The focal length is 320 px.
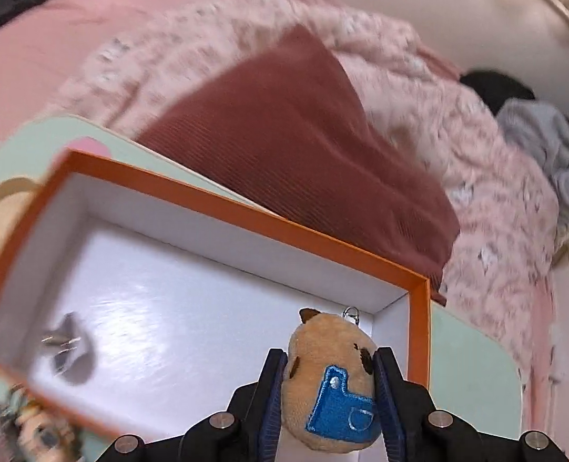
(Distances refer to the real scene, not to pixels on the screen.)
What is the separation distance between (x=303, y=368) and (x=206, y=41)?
0.58 metres

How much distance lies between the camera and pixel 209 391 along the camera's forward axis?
17.3 centimetres

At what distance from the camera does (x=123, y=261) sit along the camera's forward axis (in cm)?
20.1

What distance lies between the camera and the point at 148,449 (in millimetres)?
65

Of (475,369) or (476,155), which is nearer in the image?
(475,369)

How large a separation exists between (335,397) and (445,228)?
30.7 centimetres

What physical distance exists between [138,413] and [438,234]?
325 mm

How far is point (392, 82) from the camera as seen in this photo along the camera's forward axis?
66.5 cm

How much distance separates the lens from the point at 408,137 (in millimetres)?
491

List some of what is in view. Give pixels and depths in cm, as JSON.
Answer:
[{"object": "plush keychain", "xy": [330, 397], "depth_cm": 9.4}, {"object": "orange box", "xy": [204, 213], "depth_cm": 18.0}]

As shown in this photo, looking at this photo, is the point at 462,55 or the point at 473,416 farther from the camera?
the point at 462,55

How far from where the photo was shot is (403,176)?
314mm

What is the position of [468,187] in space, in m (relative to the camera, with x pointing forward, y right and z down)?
(0.606, 0.385, -0.103)

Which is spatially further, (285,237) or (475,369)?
(475,369)

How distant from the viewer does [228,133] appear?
10.56 inches

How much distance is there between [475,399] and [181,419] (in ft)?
0.80

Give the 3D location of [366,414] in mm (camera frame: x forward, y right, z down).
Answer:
(92, 26, 61)

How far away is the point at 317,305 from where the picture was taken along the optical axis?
224 mm
